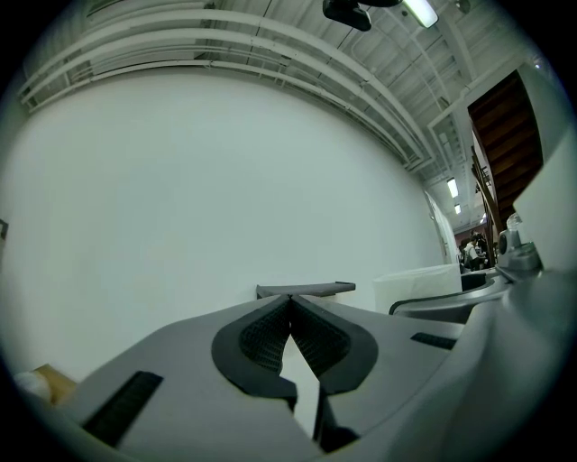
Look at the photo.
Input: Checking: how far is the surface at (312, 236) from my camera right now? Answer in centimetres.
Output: About 49.8 cm.
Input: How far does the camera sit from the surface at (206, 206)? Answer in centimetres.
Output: About 37.0 cm.
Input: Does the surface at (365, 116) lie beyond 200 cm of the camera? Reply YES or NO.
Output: NO.
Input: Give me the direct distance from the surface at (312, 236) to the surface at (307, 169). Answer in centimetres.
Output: About 33.6 cm.
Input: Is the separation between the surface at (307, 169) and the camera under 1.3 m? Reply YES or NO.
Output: YES.
